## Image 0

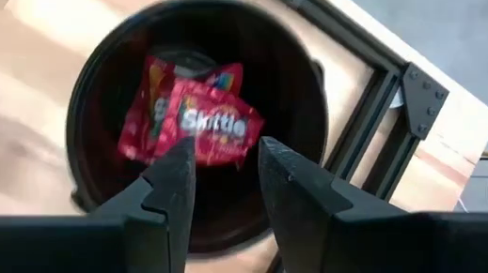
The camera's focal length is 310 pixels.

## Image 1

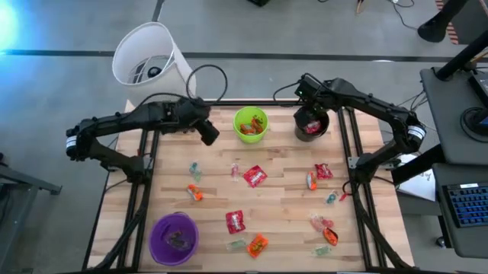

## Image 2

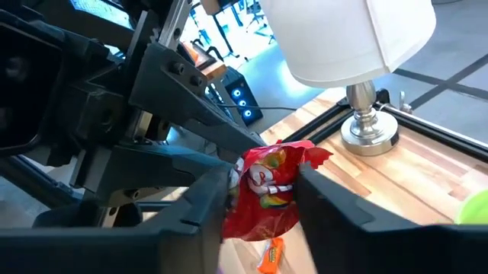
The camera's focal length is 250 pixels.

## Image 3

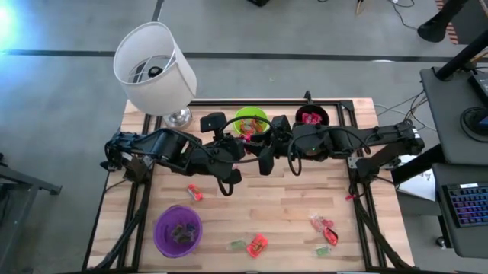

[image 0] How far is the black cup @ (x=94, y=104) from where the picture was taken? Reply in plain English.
It's about 0.174 meters away.

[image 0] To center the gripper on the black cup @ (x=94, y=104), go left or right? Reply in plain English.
Left, as far as I can tell.

